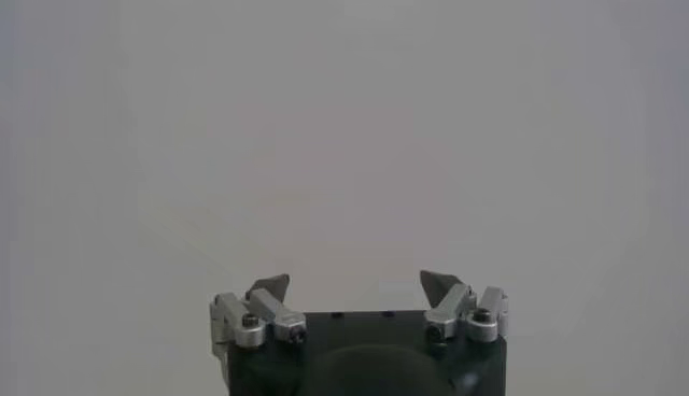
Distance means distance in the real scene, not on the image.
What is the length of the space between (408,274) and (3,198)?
44.7 cm

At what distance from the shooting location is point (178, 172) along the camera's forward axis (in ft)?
1.275

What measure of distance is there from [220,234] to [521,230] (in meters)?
0.343

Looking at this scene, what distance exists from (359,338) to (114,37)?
42.4 centimetres

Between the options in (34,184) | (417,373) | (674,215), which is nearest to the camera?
(417,373)

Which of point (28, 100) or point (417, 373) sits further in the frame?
point (28, 100)

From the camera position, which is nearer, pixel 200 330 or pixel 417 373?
pixel 417 373

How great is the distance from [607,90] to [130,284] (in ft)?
1.969

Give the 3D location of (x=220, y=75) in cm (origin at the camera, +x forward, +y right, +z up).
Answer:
(39.1, -14.0, 14.2)

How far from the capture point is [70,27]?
38.1 centimetres

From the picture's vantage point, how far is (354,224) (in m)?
0.409

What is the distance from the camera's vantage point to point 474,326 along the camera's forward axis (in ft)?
0.478

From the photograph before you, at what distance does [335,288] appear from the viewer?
0.402 m

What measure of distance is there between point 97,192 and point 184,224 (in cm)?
9.8

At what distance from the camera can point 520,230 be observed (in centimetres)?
40.6

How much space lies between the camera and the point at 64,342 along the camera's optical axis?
385mm

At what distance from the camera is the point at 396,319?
15.6 cm

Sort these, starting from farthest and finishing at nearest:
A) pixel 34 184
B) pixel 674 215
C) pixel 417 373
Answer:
pixel 674 215 → pixel 34 184 → pixel 417 373

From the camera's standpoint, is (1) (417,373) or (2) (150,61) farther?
(2) (150,61)

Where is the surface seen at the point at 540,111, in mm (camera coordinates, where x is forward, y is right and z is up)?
(419, 231, 111)

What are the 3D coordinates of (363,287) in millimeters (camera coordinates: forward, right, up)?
(399, 18, -94)

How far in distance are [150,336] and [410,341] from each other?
0.367 m

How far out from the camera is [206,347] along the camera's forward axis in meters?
0.403
